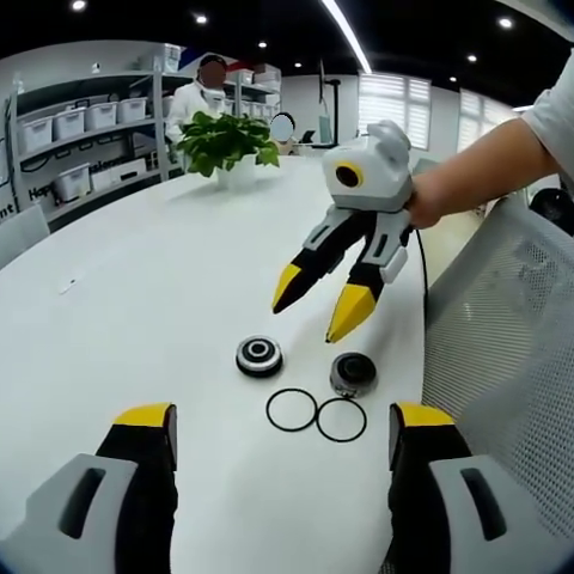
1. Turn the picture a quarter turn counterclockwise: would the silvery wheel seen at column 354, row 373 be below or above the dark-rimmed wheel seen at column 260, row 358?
above
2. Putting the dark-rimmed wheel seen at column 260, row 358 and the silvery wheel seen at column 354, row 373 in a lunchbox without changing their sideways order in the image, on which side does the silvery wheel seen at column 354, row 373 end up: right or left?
right
